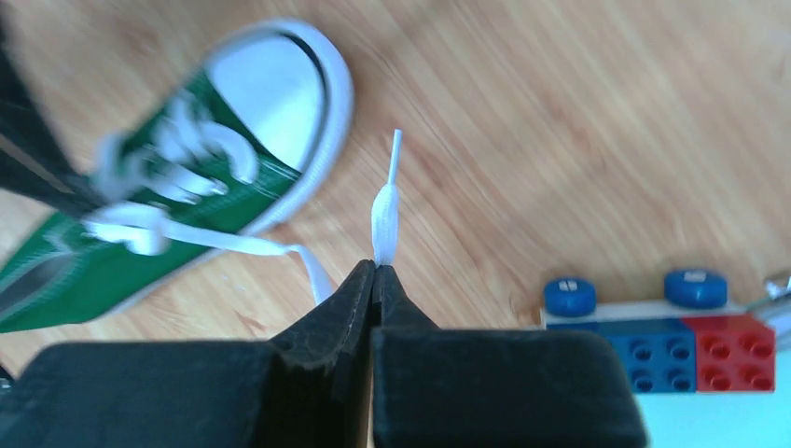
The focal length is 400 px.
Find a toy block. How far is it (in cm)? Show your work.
Position in the image: (734, 340)
Edge pixels: (727, 316), (729, 390)
Size in pixels = √((729 − 727)² + (390 − 316)²) = 74 px
Actual size ≈ 3.4 cm
Distance = focal length × actual size / size in pixels = 400 × 3.4 / 74 = 18.4 cm
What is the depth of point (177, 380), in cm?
3.2
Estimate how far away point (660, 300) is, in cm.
23.1
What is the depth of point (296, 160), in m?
0.212
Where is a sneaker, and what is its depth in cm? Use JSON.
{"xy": [207, 176], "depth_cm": 21.0}
